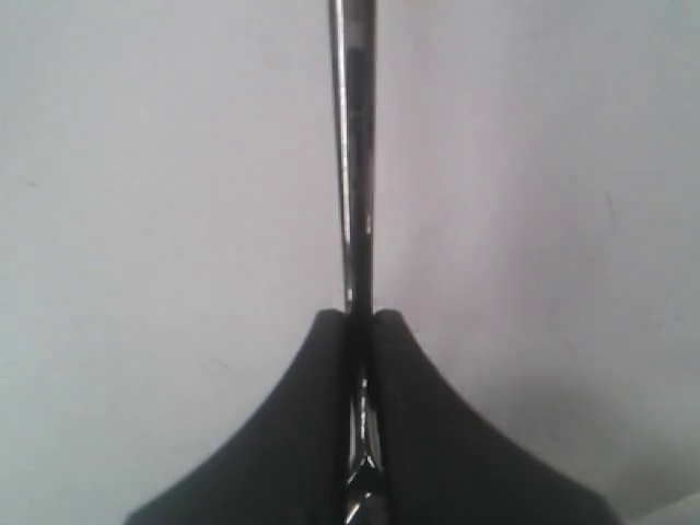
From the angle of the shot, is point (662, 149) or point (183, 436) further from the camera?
point (183, 436)

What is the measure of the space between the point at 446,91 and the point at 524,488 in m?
0.095

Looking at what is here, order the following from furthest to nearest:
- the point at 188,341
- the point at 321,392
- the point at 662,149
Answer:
the point at 188,341 → the point at 662,149 → the point at 321,392

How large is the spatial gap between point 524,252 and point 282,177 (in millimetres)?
67

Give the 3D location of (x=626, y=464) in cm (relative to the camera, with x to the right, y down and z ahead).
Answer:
(7.8, 6.2, 15.2)

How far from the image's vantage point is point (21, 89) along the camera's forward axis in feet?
0.481

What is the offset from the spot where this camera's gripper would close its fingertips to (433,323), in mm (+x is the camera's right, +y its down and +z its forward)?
(24, -9, 29)

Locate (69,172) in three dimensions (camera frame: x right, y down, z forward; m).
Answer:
(-0.078, -0.019, 0.151)

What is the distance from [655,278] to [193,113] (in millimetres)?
128

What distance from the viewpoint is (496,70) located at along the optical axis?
13.2cm

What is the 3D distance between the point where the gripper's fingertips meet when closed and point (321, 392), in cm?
2.7

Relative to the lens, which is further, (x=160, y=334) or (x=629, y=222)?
(x=160, y=334)

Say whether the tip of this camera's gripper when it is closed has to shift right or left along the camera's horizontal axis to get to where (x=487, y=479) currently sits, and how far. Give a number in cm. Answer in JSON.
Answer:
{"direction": "right", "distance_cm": 1.8}

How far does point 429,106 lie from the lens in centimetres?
13.6

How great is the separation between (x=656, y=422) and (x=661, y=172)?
68mm

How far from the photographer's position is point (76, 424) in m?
0.170

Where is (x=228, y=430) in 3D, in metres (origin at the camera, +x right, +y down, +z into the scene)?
(-0.036, 0.057, 0.164)

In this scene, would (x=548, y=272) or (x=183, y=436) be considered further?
(x=183, y=436)

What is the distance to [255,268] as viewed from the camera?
152mm

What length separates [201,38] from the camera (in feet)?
0.453

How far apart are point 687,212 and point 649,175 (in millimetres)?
14

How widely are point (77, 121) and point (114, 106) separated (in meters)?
0.012

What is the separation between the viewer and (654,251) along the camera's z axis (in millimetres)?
138

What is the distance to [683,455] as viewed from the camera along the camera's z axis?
150mm

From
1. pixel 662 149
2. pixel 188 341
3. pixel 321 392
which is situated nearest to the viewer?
pixel 321 392

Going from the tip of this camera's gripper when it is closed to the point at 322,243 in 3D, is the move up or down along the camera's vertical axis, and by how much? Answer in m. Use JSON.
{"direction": "up", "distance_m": 0.031}

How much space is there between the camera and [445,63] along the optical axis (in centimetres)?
13.3
